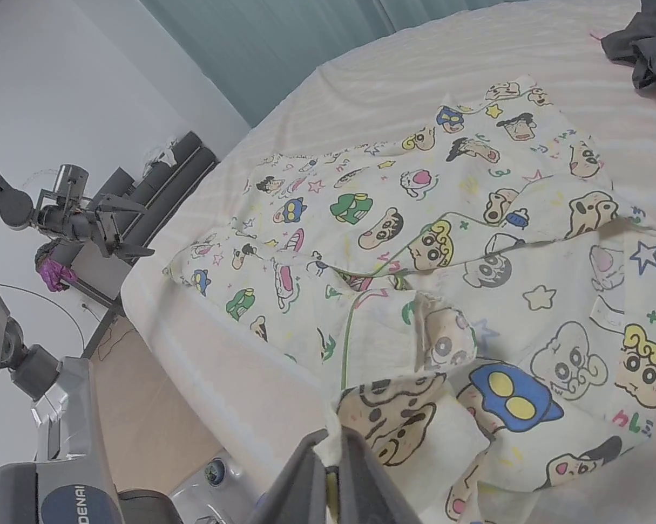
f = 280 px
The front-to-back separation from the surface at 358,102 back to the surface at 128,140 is 1261 millimetres.
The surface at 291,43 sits 1598 millimetres from the camera.
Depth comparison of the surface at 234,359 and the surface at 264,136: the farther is the surface at 264,136.
